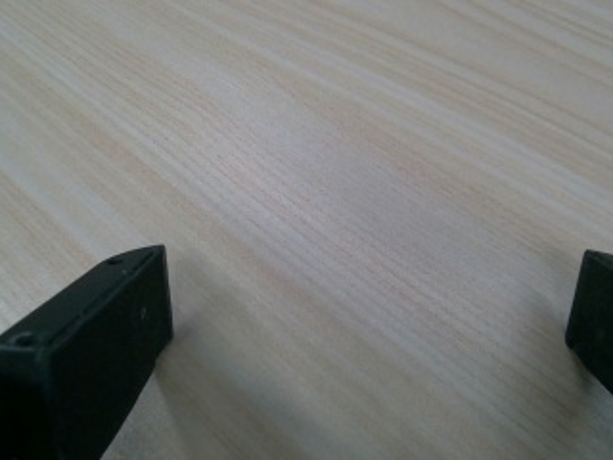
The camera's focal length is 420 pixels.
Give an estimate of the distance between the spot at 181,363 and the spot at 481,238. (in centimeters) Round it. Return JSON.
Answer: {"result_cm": 8}
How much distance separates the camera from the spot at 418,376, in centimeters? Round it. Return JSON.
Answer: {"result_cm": 9}
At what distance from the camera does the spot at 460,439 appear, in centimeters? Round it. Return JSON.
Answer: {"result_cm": 9}
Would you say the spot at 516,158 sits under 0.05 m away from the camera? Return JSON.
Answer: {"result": false}
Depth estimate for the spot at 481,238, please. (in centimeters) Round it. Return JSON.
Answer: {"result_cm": 11}
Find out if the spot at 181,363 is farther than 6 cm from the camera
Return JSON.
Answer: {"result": true}
